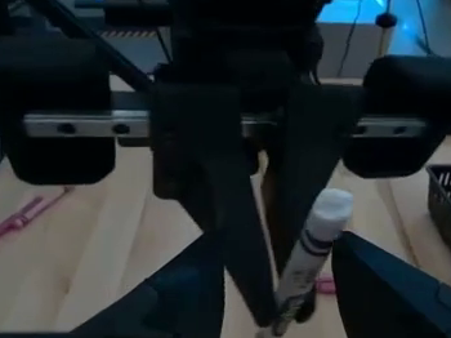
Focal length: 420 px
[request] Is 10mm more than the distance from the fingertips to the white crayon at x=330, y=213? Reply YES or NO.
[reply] NO
